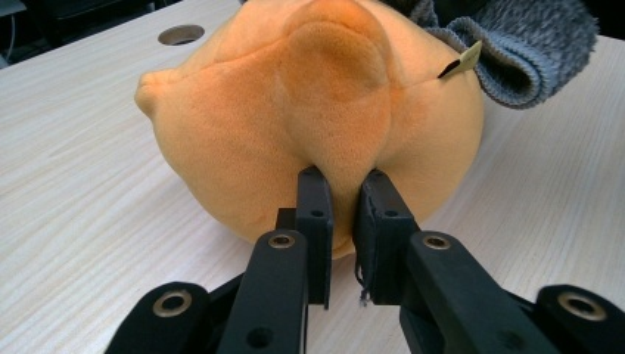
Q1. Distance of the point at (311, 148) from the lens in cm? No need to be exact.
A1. 9 cm

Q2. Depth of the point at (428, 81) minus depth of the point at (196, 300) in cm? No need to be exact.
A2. 3 cm

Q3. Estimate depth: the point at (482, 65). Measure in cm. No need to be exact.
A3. 13 cm

